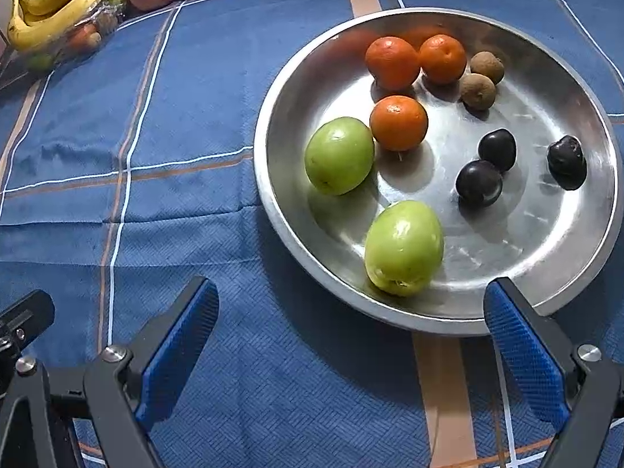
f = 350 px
**Can you estimate how wide the smooth green apple at pixel 405,241 actually is?**
Approximately 1.5 inches.

**Taking depth into account, what's the distance between the smooth green apple at pixel 405,241 and the steel bowl at pixel 544,236?**
That's roughly 3.9 inches.

**Which would the camera see as farther away: the smooth green apple at pixel 405,241 or the steel bowl?**
That's the steel bowl.

